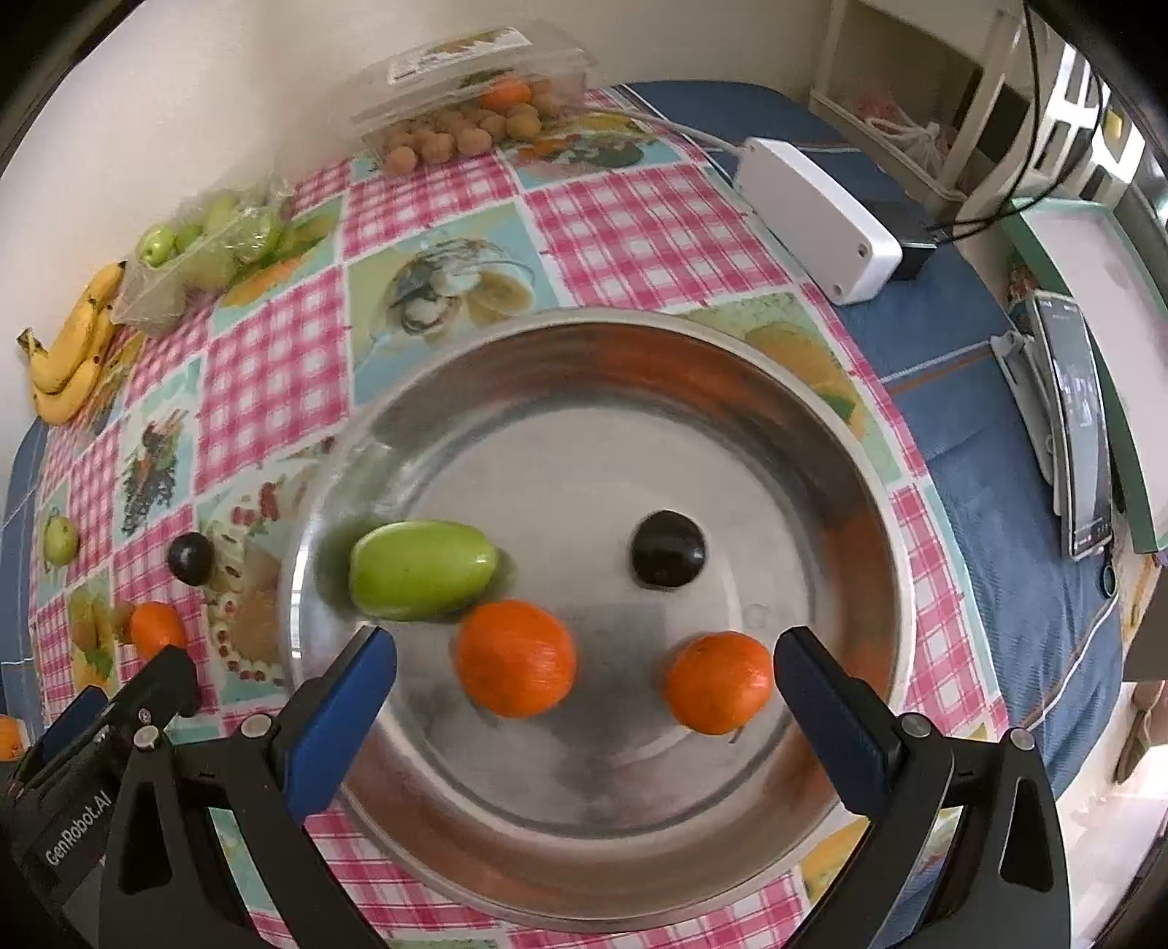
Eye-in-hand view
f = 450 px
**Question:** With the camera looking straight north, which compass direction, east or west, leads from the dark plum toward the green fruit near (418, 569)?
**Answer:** west

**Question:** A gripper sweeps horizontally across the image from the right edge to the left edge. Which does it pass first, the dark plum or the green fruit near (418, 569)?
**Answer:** the dark plum

